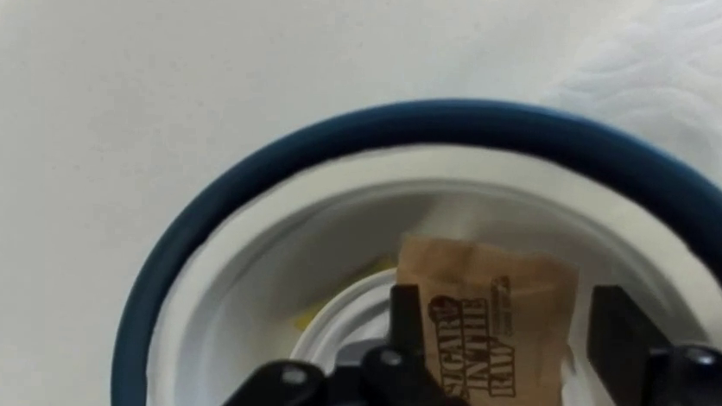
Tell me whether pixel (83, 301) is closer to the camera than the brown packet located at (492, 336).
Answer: no
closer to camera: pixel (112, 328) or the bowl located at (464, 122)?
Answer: bowl located at (464, 122)
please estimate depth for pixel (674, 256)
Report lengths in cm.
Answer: 13.6
